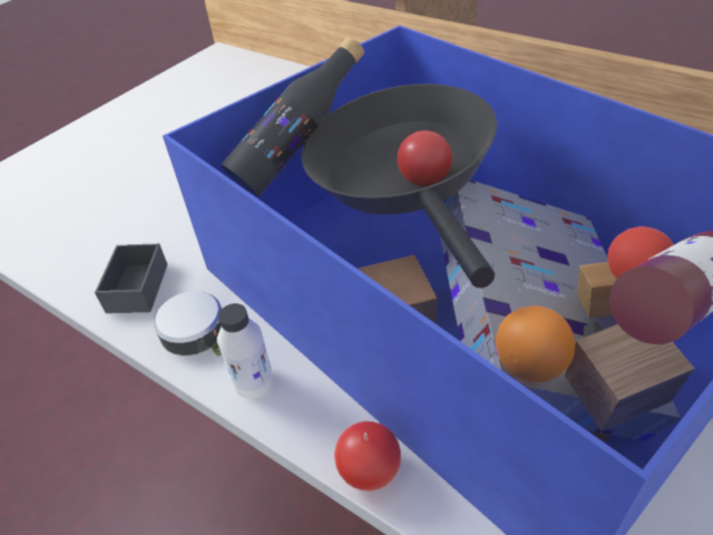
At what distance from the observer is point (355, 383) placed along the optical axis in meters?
0.653

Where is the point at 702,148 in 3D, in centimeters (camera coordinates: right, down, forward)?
(37.0, -12.7, 64.2)

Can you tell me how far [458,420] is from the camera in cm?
51.6

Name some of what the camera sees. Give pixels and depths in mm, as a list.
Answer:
- tray (130, 276): 852 mm
- block (624, 376): 487 mm
- pan (373, 144): 802 mm
- bottle (290, 122): 726 mm

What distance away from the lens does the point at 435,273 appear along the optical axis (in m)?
0.816

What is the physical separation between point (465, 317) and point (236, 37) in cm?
103.2

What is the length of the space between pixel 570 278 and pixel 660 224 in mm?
153

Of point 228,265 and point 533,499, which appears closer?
point 533,499

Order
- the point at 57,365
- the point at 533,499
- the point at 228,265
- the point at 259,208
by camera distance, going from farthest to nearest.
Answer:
1. the point at 57,365
2. the point at 228,265
3. the point at 259,208
4. the point at 533,499

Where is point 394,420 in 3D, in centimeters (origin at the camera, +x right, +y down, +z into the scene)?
(4.0, 16.0, 62.4)

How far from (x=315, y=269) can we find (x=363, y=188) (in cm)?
19.5

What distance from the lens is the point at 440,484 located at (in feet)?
1.985

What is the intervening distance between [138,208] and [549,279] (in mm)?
655

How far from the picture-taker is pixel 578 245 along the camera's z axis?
2.387ft

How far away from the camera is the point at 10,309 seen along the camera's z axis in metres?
2.133

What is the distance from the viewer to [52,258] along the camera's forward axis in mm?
898

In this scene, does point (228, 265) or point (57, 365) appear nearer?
point (228, 265)

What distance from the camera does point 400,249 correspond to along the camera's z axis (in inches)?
33.71
